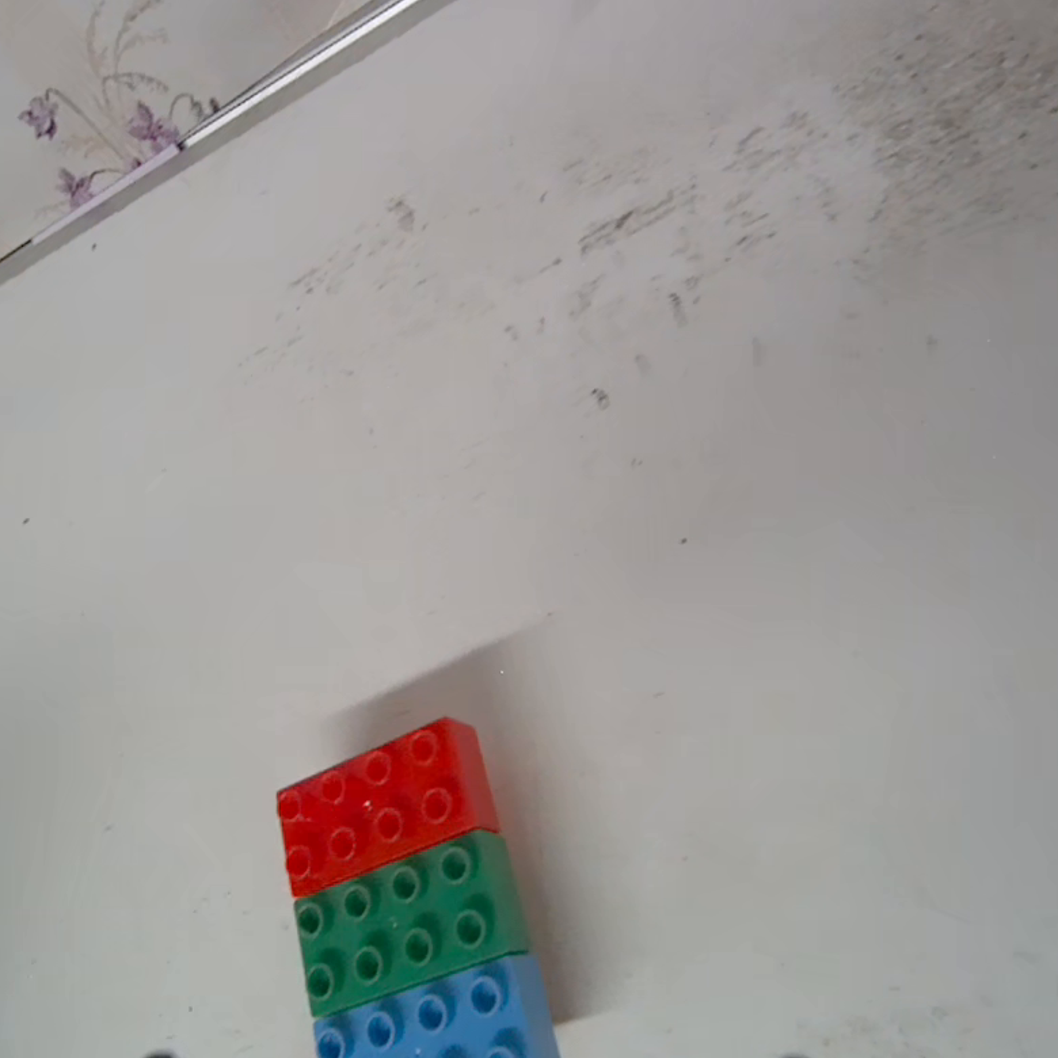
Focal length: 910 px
<question>Compute the depth of the green brick at (417, 918) in camera coordinates.
1: 6.8 inches 2: 10.1 inches 3: 15.1 inches</question>
<answer>2</answer>
<question>Whats the length of the green brick at (417, 918)
1: 2.6 inches 2: 0.8 inches 3: 1.5 inches</question>
<answer>1</answer>
<question>What distance separates the blue lego brick at (444, 1049) from the green brick at (417, 918)?
1: 0.3 inches 2: 0.6 inches 3: 1.3 inches</question>
<answer>3</answer>
